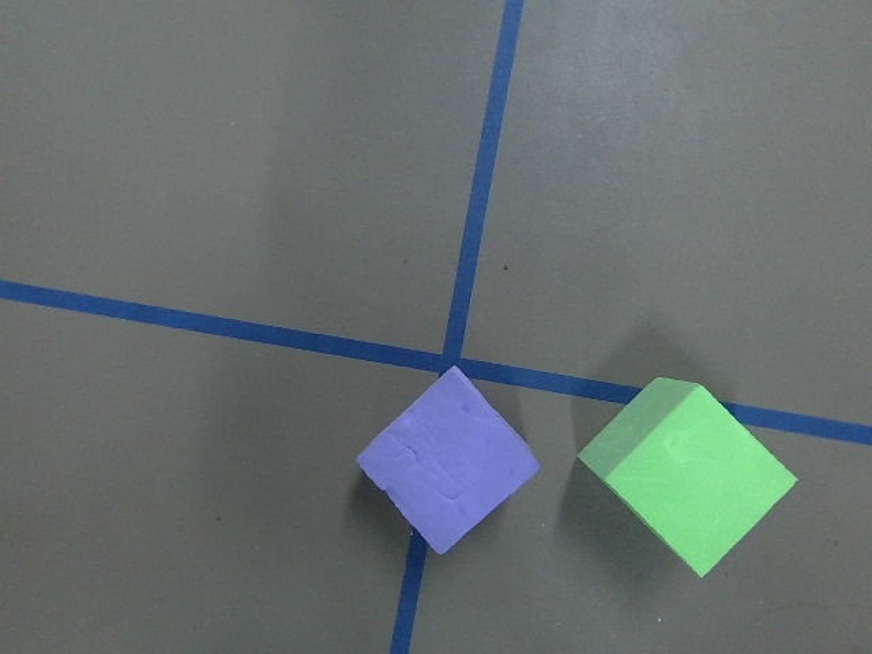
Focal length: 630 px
### The green cube at pixel (684,473) stays put; if you carried the purple cube at pixel (448,462) there, would you move it right or left across the image?
Right.

### Would the gripper, opening to 4 centimetres, be wide enough for the green cube at pixel (684,473)?
No.

